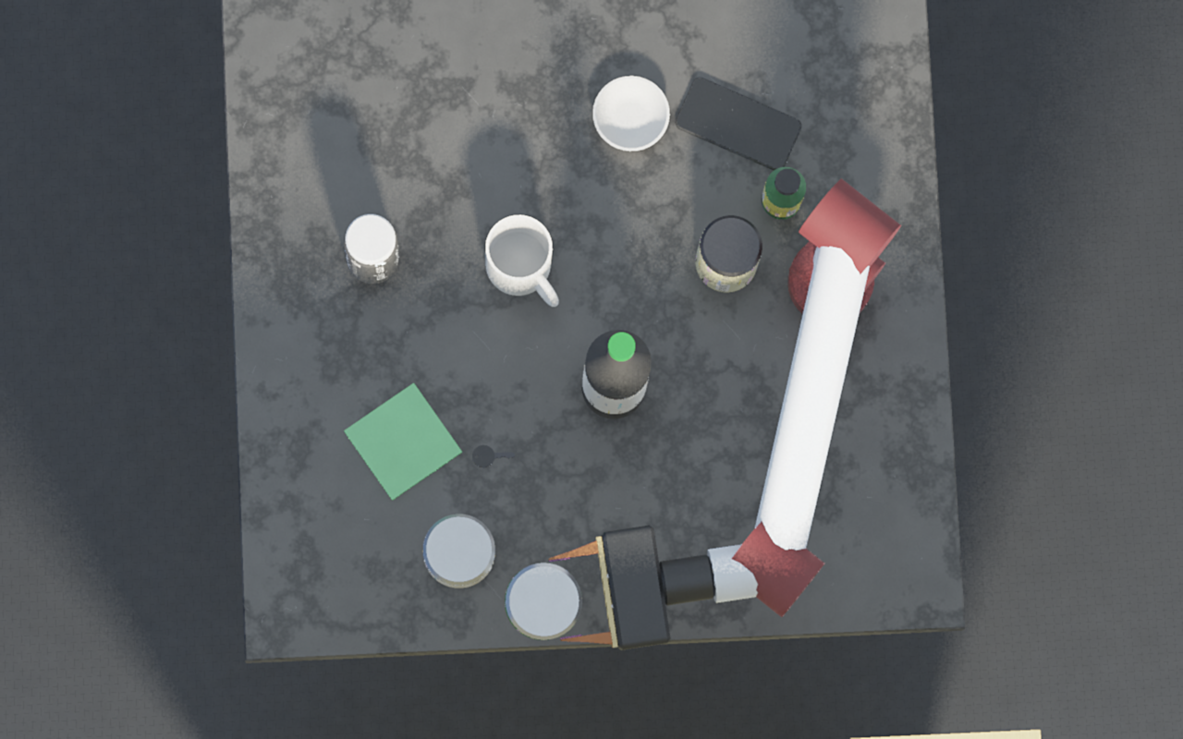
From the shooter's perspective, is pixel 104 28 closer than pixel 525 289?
No

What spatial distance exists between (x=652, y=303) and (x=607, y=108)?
0.243 meters

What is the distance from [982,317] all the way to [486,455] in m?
1.221

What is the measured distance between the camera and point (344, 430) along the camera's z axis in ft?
17.453

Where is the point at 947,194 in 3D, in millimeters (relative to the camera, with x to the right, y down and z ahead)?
(506, -249, 6350)

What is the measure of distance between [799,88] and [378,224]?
1.828 ft

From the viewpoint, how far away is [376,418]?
5323 millimetres

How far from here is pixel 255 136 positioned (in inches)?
211.85

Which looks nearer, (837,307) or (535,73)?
(837,307)

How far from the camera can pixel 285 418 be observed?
532.6cm

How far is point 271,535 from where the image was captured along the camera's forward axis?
5.303 metres

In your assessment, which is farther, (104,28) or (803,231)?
(104,28)

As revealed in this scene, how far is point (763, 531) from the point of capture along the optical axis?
4.962 metres

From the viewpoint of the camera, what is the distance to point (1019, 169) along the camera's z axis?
20.861 feet

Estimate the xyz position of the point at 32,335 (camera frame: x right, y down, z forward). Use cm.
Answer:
(-78.5, -4.7, 628.3)

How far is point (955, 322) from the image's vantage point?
248.82 inches

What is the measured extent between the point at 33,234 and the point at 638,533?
1.629 meters
